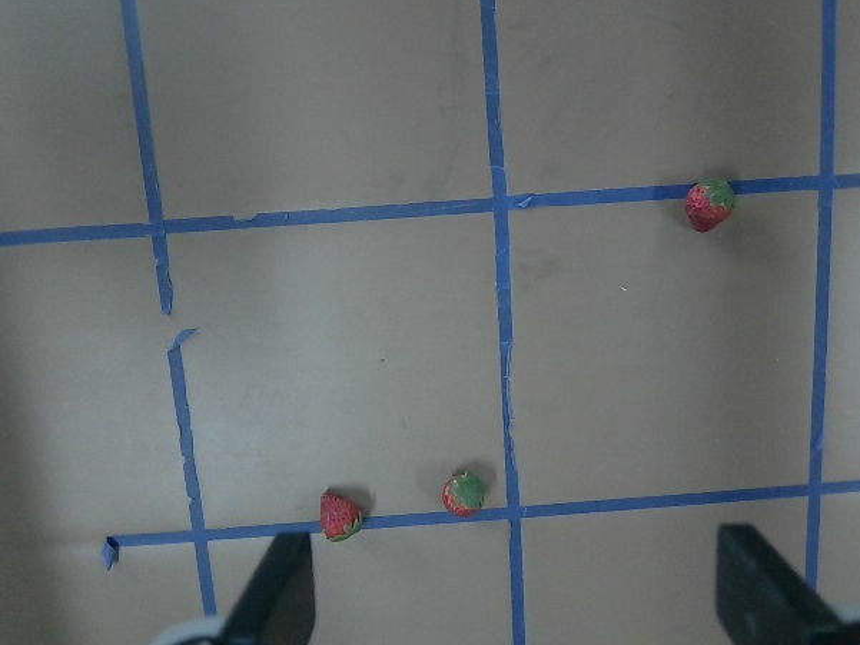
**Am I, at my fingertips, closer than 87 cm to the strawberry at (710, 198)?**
yes

